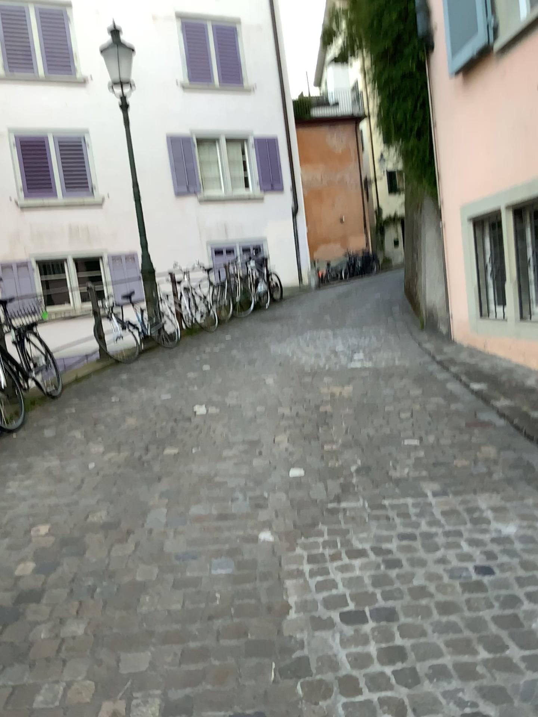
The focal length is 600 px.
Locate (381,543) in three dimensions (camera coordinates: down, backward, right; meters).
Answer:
(0.80, -2.48, 0.47)

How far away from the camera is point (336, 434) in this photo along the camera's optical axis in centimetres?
390

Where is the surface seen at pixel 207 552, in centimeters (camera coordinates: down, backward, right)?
(85, -253, -26)

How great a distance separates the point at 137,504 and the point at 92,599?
81 centimetres

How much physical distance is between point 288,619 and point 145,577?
2.09ft

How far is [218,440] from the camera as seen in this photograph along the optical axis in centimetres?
399

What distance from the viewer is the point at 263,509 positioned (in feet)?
9.50

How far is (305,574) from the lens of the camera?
7.59ft

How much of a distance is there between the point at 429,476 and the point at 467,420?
3.09 feet

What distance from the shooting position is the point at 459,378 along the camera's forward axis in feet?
15.9

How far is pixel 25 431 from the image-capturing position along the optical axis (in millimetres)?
4453

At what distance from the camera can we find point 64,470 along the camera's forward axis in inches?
141

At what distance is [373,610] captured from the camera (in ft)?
6.76

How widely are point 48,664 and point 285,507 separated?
1285mm

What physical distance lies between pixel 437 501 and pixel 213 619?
4.08 ft

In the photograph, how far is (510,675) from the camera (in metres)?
1.73

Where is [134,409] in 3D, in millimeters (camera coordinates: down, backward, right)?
(477, -4879, -1089)

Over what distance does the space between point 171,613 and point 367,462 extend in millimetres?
1563
